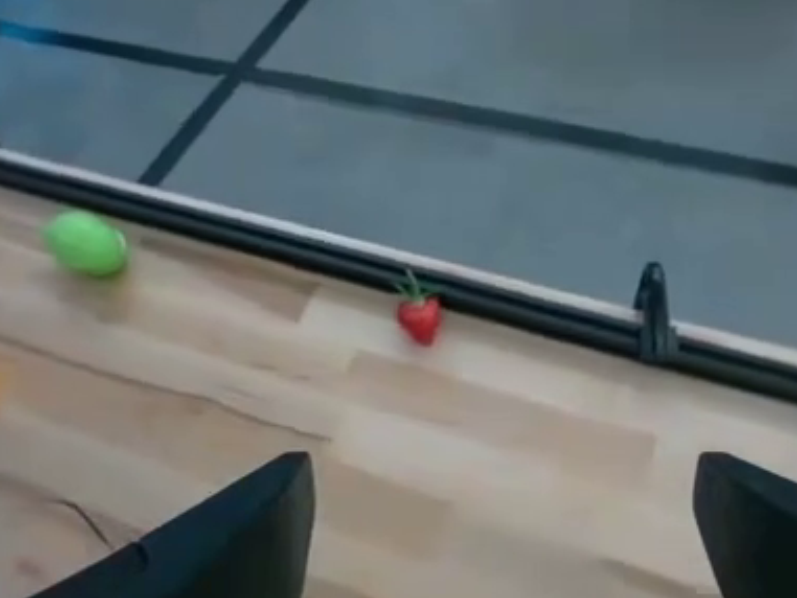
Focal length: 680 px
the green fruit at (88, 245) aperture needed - 5.7 cm
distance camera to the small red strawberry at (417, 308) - 49.0 cm
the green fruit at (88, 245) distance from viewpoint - 52.9 cm
